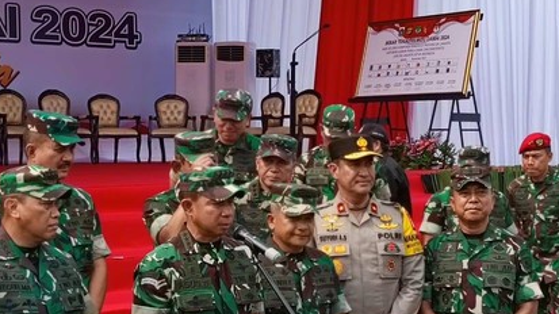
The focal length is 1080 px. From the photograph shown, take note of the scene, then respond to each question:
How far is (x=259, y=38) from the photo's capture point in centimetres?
1501

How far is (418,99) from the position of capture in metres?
12.4

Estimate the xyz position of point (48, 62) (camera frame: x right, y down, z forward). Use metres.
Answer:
(-2.98, -1.21, 13.88)

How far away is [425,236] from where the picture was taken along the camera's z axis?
5911 millimetres

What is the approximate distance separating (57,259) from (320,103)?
10.0 m

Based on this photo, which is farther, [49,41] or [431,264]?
[49,41]

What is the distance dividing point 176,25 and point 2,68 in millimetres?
2729

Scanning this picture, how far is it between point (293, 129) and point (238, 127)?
754 centimetres

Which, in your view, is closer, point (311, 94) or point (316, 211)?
point (316, 211)

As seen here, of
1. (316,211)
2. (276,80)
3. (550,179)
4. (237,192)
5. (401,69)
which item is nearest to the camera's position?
(237,192)

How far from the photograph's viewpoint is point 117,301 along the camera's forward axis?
254 inches

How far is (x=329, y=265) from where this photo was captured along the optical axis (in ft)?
14.6

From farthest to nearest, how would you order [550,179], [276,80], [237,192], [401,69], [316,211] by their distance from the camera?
[276,80]
[401,69]
[550,179]
[316,211]
[237,192]

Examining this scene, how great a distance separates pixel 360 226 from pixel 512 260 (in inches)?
26.5

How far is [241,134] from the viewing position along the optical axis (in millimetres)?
5347

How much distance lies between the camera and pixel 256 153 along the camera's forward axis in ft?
17.5

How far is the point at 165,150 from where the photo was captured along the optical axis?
14.5 m

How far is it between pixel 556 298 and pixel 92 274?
3376 millimetres

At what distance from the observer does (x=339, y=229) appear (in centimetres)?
477

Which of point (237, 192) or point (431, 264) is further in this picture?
point (431, 264)

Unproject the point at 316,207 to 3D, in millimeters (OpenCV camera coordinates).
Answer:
(159, 221, 4681)

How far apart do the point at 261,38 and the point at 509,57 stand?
12.0 ft

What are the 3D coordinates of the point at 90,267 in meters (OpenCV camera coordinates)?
(-0.77, 0.45, 4.36)
